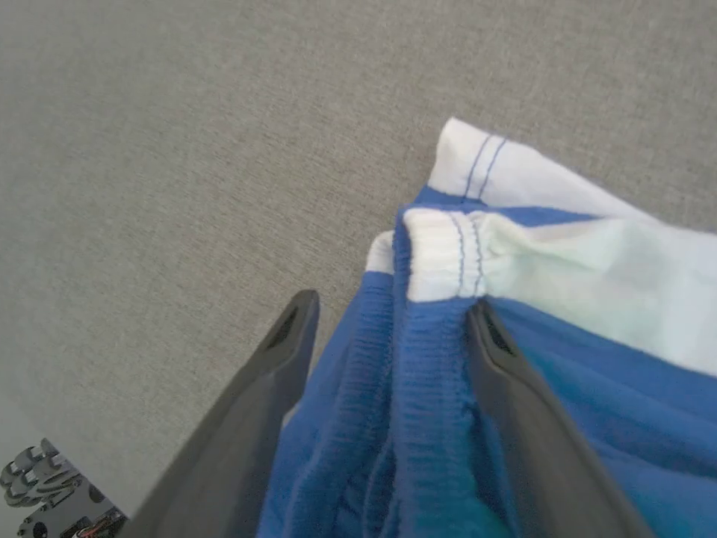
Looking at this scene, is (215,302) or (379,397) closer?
(379,397)

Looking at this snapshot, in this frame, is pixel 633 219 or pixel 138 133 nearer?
pixel 633 219

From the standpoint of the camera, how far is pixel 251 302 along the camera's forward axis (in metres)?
0.156

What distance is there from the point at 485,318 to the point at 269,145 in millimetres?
117

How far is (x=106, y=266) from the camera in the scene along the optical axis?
0.183m

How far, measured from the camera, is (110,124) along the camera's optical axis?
0.630ft

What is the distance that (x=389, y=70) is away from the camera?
151 millimetres

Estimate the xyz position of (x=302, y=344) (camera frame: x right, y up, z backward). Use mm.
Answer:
(-13, -18, -88)

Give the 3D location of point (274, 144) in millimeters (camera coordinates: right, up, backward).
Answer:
(-36, 54, -160)

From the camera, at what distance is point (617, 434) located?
0.106 m

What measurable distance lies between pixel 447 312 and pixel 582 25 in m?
0.124

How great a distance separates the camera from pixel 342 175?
0.149 m

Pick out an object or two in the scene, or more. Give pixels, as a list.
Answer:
- gathered blue waistband (430,352)

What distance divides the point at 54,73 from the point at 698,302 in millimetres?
326

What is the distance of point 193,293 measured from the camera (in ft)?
0.541

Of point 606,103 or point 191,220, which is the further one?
point 191,220

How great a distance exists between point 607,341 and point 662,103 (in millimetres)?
86

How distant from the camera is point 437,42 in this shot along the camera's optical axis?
0.484 ft
